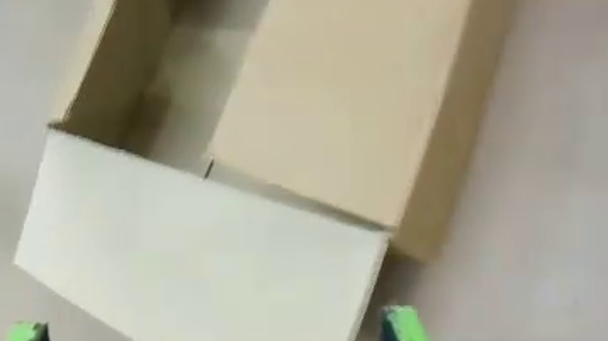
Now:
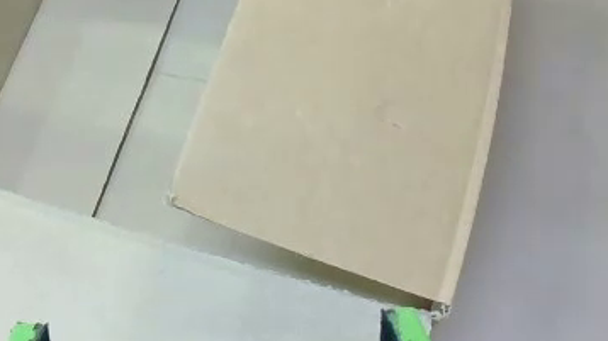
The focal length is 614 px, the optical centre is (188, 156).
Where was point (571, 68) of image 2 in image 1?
[578, 44]
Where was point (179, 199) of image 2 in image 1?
[215, 155]
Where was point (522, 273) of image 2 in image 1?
[520, 219]
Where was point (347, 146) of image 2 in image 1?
[330, 117]
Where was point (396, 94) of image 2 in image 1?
[369, 78]
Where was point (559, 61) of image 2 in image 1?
[568, 39]
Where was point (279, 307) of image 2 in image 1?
[294, 230]
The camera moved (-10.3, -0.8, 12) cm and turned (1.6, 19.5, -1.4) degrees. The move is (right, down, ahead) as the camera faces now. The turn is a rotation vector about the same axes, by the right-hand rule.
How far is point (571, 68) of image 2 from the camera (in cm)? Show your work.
Same point in image 1: (578, 44)
Lens distortion: too large to triangulate
Depth by eye ≈ 33.9 cm
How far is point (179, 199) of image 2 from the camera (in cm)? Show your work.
Same point in image 1: (215, 155)
Lens distortion: small
Without the rotation = (215, 155) rotated by (-1.6, -19.5, 1.4) degrees = (0, 171)
Disparity in x = 0 − 179 = -179 px
Pixels from centre = 0 − 188 = -188 px
Depth = (focal length × move right − pixels from centre × move ahead) / disparity = (614 × (-10.3) − (-188) × 12) / (-179) = (-6324.2 − (-2256)) / (-179) = -4068.2 / (-179) = 22.7 cm
